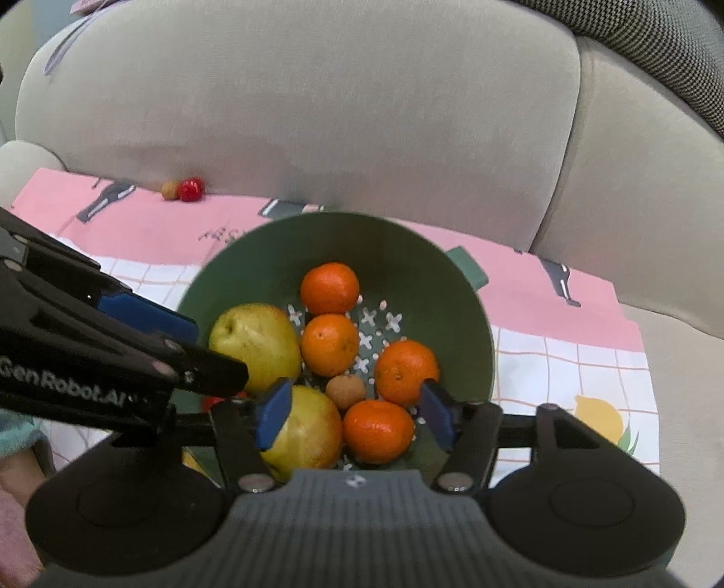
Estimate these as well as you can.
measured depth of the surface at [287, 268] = 245 millimeters.
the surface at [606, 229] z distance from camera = 307 millimeters.
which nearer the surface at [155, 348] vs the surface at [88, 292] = The surface at [155, 348].
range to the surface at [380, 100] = 283 millimeters.
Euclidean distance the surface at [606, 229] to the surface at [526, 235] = 104 millimeters.
